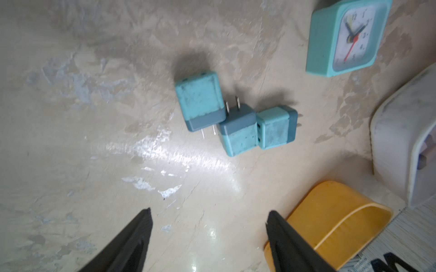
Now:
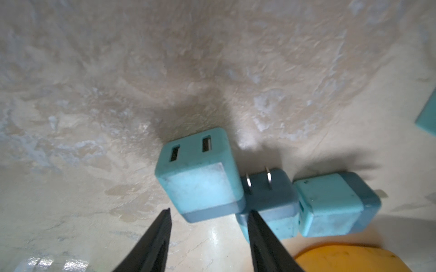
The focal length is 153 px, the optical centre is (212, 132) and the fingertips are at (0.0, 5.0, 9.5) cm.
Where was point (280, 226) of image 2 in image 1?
[247, 134]
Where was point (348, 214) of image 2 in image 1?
[282, 121]
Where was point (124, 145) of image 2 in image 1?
[146, 83]
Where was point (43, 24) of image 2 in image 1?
[116, 0]
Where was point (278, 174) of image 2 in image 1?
[244, 105]
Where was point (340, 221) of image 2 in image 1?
[280, 129]
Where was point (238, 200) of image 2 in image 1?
[222, 108]
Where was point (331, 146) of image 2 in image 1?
[269, 86]
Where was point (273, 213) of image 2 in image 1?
[240, 122]
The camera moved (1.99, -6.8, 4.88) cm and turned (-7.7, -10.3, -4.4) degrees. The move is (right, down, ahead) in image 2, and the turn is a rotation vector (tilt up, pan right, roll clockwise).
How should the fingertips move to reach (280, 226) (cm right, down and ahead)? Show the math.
In image 1: (247, 134)
Lens distortion: small
With the camera's turn undone = (247, 134) rotated by (7.7, 10.3, 4.4) degrees = (278, 117)
Parallax in y = 117 - 226 = -109 px
Pixels from centre = 117 - 132 = -15 px
Depth = (focal length × move down - pixels from centre × move ahead) / parallax = (153 × (-6.8) - (-15) × 4.88) / (-109) = (-1040.4 - (-73.2)) / (-109) = -967.2 / (-109) = 8.9 cm
Right of the camera ≈ 4.0 cm
Down from the camera ≈ 5.1 cm
Offset = (right, down, depth) - fingertips = (4.0, 5.1, 8.9) - (0.0, 5.0, 9.5) = (4.0, 0.1, -0.6) cm
Would the fingertips close on that exact spot? maybe
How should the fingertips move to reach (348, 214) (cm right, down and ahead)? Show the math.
In image 1: (282, 121)
Lens distortion: small
With the camera's turn undone = (282, 121) rotated by (7.7, 10.3, 4.4) degrees = (322, 105)
Parallax in y = 105 - 214 = -109 px
Pixels from centre = 105 - 132 = -27 px
Depth = (focal length × move down - pixels from centre × move ahead) / parallax = (153 × (-6.8) - (-27) × 4.88) / (-109) = (-1040.4 - (-131.76)) / (-109) = -908.64 / (-109) = 8.3 cm
Right of the camera ≈ 7.4 cm
Down from the camera ≈ 4.2 cm
Offset = (right, down, depth) - fingertips = (7.4, 4.2, 8.3) - (0.0, 5.0, 9.5) = (7.4, -0.8, -1.2) cm
Would the fingertips close on that exact spot? no
